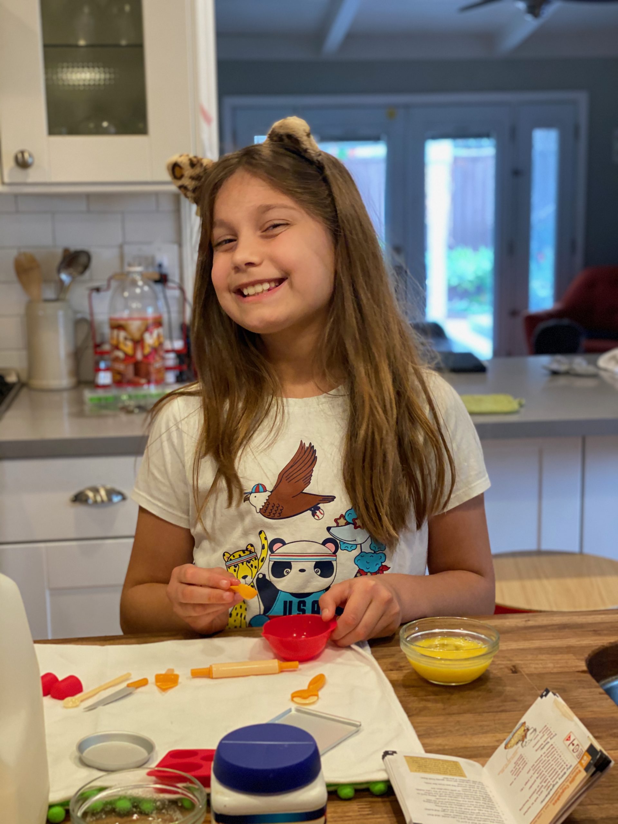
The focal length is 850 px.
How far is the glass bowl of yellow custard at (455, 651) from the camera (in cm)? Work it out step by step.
Opposite edges: (400, 647), (498, 647)
Real size across the view: about 9.7 cm
Size in pixels = 498 - 400 = 98 px
Distance from the camera = focal length * real size / size in pixels = 850 * 9.7 / 98 = 84.1 cm
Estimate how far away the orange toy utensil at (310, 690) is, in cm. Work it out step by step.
Opposite edges: (292, 701), (326, 677)
Real size across the view: about 3.8 cm
Size in pixels = sqrt((326 - 292)^2 + (701 - 677)^2) = 42 px
Distance from the camera = focal length * real size / size in pixels = 850 * 3.8 / 42 = 76.9 cm
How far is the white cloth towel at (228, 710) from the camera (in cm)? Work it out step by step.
Opposite edges: (45, 737), (406, 712)
Real size across the view: about 33.1 cm
Size in pixels = sqrt((406 - 45)^2 + (737 - 712)^2) = 362 px
Distance from the camera = focal length * real size / size in pixels = 850 * 33.1 / 362 = 77.7 cm
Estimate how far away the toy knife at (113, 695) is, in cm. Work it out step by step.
Opposite edges: (88, 710), (147, 678)
Real size across the view: about 6.3 cm
Size in pixels = sqrt((147 - 88)^2 + (710 - 678)^2) = 67 px
Distance from the camera = focal length * real size / size in pixels = 850 * 6.3 / 67 = 79.9 cm
